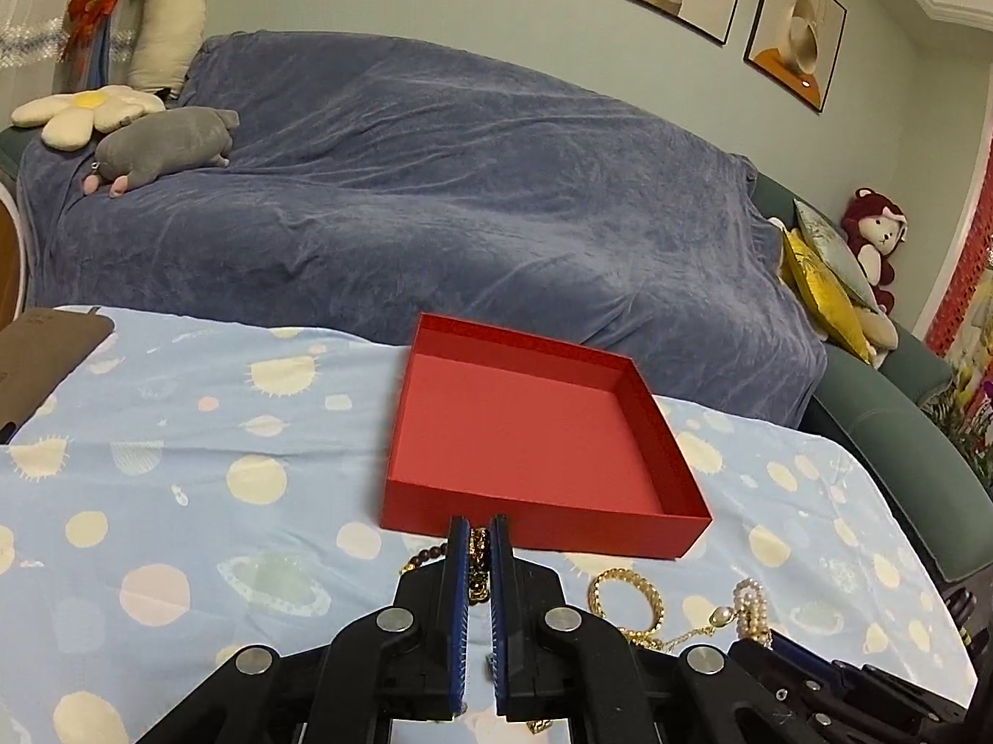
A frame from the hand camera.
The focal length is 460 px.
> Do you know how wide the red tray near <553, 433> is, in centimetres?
Roughly 25.2 cm
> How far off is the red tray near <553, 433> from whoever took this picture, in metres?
Roughly 0.428 m
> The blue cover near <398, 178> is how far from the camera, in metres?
Roughly 1.053 m
